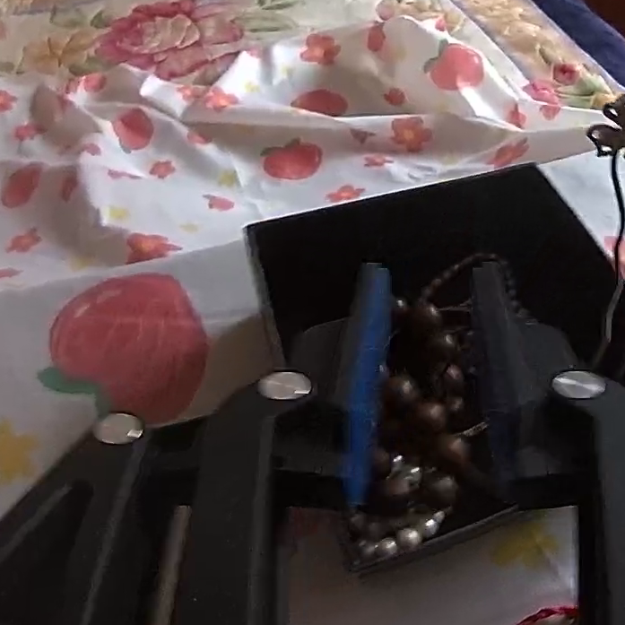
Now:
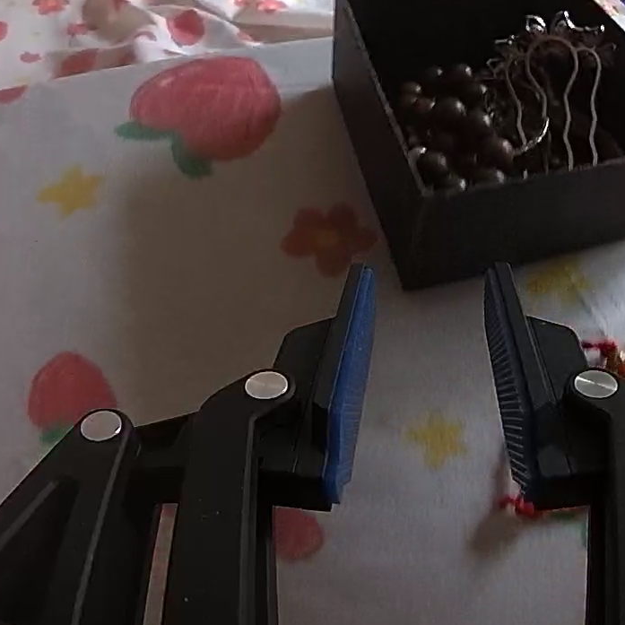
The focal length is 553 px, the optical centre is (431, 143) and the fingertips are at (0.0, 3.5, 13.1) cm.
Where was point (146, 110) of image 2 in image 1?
[66, 351]
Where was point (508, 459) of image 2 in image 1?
out of view
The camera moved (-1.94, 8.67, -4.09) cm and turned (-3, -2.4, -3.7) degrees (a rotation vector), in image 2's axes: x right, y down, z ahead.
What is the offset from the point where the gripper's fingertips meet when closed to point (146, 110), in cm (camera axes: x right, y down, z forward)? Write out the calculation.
Match in image 1: (66, 351)
Lens distortion: too large to triangulate
Depth by eye ≈ 24.4 cm
Right of the camera ≈ -13.9 cm
Down from the camera ≈ -1.6 cm
Offset = (right, down, depth) − fingertips = (-13.9, -1.6, 24.4) − (0.0, 3.5, 13.1) = (-13.9, -5.1, 11.3) cm
Would the fingertips close on that exact spot? no
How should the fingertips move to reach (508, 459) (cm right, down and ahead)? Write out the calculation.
Match in image 1: out of view, so can't triangulate
Depth by eye ≈ 15.7 cm
Right of the camera ≈ 2.5 cm
Down from the camera ≈ 10.2 cm
Offset = (right, down, depth) − fingertips = (2.5, 10.2, 15.7) − (0.0, 3.5, 13.1) = (2.5, 6.7, 2.6) cm
Would the fingertips close on that exact spot? no
